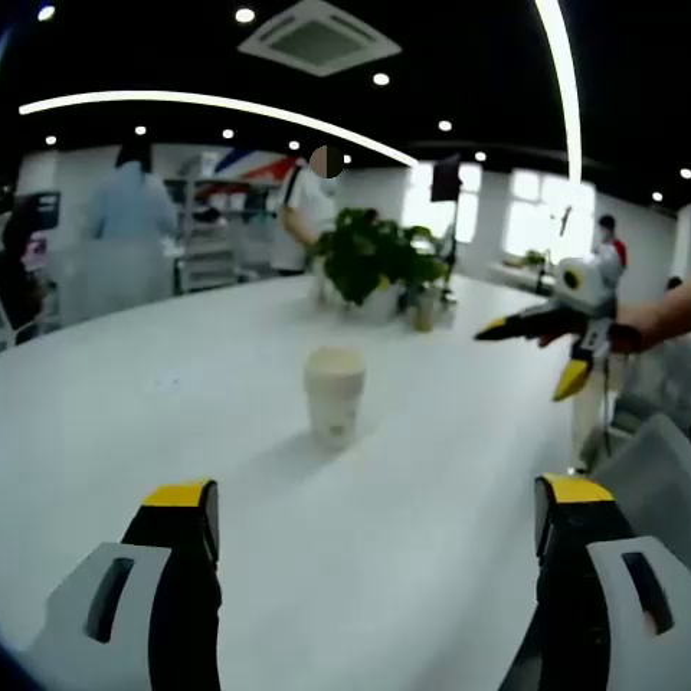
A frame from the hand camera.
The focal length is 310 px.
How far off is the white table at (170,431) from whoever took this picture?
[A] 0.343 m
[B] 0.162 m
[A] 0.343 m

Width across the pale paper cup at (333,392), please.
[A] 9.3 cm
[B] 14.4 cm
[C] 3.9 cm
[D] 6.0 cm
[D] 6.0 cm

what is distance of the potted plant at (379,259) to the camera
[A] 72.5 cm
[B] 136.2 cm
[A] 72.5 cm

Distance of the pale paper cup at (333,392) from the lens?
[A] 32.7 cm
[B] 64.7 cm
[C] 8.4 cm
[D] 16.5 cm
[A] 32.7 cm

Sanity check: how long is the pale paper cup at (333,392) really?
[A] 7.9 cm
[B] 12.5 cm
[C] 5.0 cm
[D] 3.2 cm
[B] 12.5 cm

